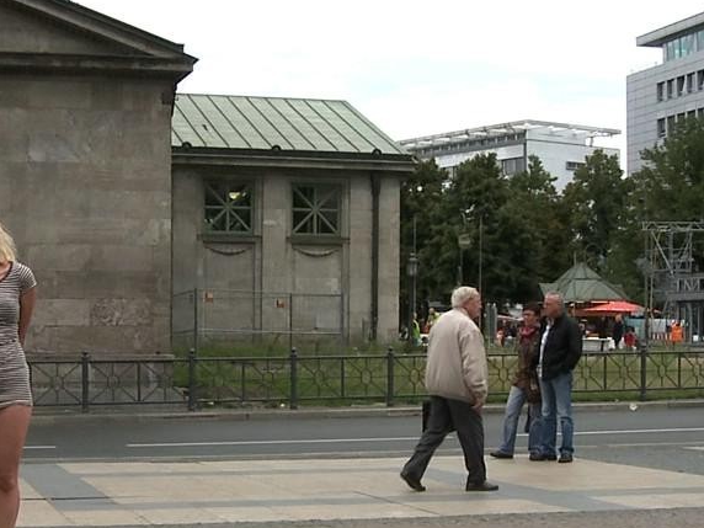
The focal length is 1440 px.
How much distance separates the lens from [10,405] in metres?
7.29

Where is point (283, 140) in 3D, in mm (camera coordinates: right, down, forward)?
(-2108, -3781, 44540)

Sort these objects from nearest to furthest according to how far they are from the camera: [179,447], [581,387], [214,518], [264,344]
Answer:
[214,518] → [179,447] → [581,387] → [264,344]

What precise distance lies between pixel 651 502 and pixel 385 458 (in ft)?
16.1

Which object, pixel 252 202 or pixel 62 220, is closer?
pixel 62 220

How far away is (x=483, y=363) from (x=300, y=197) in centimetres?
3100

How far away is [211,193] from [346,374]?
1568cm

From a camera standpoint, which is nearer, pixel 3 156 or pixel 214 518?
pixel 214 518

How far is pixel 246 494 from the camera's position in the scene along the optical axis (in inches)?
506

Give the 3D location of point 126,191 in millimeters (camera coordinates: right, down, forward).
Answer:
(-4947, -1603, 31430)

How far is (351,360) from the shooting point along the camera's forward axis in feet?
91.9

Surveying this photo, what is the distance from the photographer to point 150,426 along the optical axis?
24.1 m

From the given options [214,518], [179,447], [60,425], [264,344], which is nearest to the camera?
[214,518]

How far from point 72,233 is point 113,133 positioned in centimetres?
240

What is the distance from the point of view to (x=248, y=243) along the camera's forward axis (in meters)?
42.4

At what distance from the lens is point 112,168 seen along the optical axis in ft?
103

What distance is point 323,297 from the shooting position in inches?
1677

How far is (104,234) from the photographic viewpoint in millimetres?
31246

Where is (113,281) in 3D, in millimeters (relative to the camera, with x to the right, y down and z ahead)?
(-5196, 368, 31223)

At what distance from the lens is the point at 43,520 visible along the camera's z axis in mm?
10818

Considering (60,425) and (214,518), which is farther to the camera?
(60,425)

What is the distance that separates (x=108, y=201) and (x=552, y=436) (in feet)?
56.8

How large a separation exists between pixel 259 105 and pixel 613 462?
114ft
